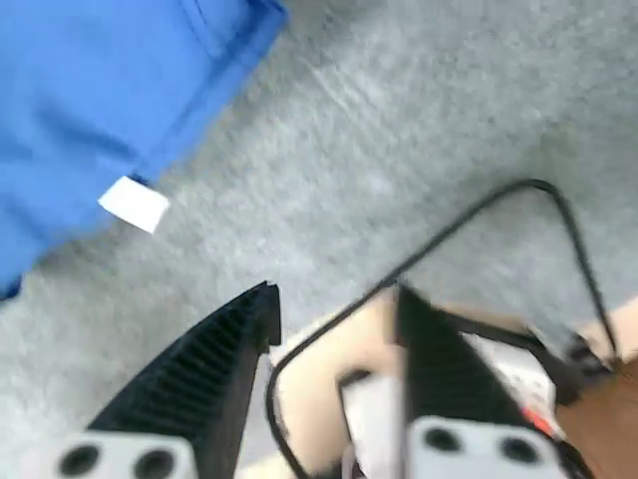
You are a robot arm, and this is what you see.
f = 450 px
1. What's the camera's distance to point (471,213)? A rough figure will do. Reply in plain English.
Looking through the camera, point (471,213) is about 18 cm away.
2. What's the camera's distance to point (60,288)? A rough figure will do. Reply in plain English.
Looking through the camera, point (60,288) is about 21 cm away.
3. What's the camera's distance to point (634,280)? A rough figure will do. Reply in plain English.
Looking through the camera, point (634,280) is about 20 cm away.
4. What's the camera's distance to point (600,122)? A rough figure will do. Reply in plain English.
Looking through the camera, point (600,122) is about 16 cm away.
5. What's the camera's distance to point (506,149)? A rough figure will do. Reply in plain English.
Looking through the camera, point (506,149) is about 17 cm away.
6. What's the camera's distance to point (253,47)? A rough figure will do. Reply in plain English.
Looking through the camera, point (253,47) is about 15 cm away.
